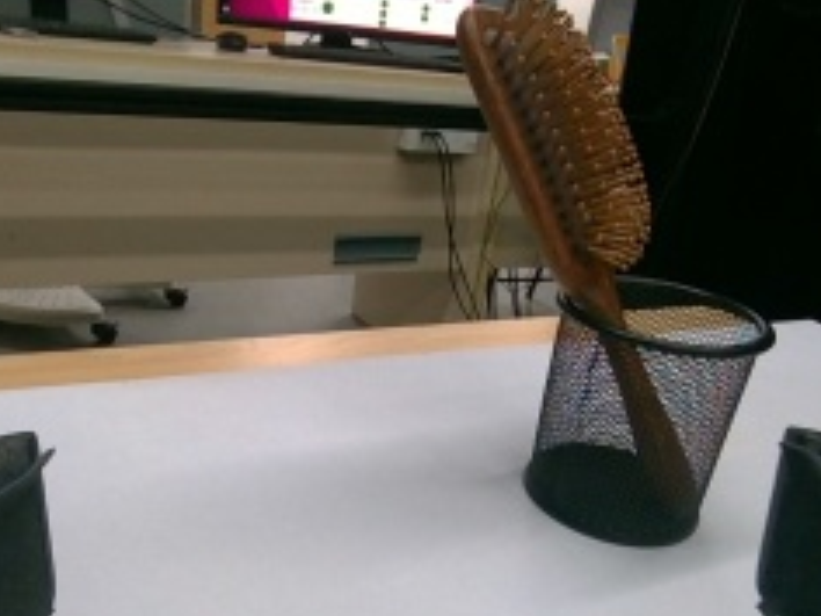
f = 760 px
[request] Suppose a robot drags the cup a little to the right. Relative to the image, is that toward the centre or away from the centre?
[reply] away from the centre
[request] Suppose the gripper picks items starting from the bottom of the frame and working up. Which of the hairbrush or the cup does it pick second?
[reply] the hairbrush
[request] If you spun the picture half a turn, which of the hairbrush or the cup would sit higher in the frame?
[reply] the cup
[request] Which way should the gripper drift, right or left, to steer clear of the hairbrush?
[reply] left
